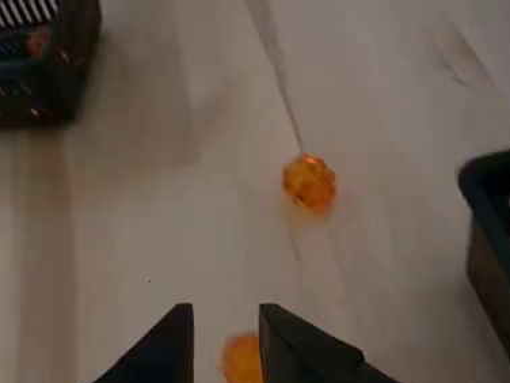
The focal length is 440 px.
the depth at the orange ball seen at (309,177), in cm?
18.0 cm

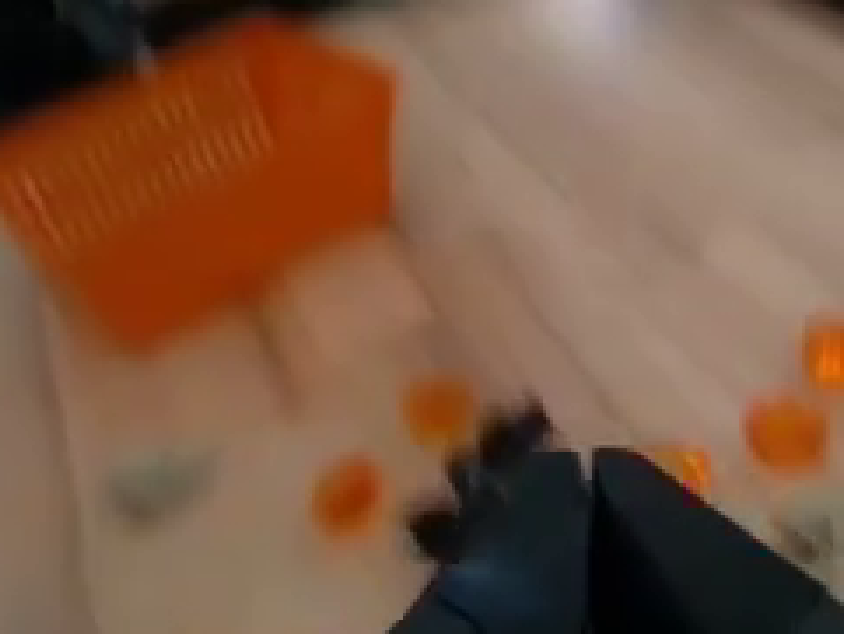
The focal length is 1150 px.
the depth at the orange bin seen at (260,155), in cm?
42.0 cm

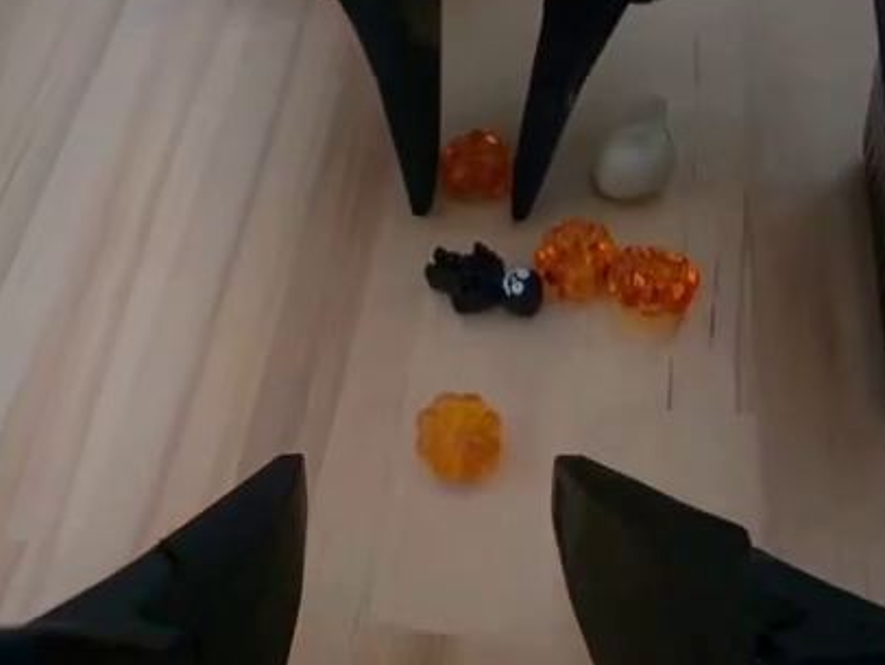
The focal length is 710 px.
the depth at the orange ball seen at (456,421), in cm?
18.6 cm

